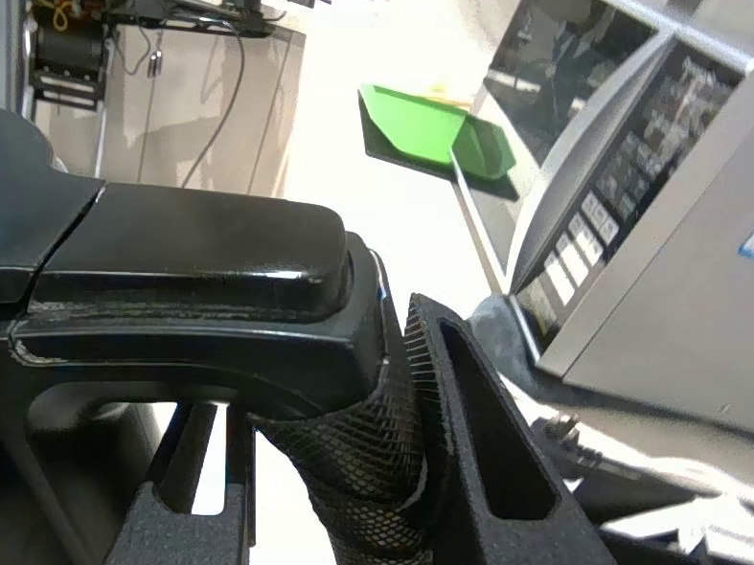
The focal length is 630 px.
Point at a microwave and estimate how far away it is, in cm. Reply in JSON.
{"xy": [690, 247], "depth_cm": 41.3}
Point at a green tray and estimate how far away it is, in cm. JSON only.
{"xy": [430, 127], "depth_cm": 92.2}
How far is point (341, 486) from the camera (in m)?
0.09
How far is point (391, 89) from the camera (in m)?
1.08
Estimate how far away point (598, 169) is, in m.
0.46
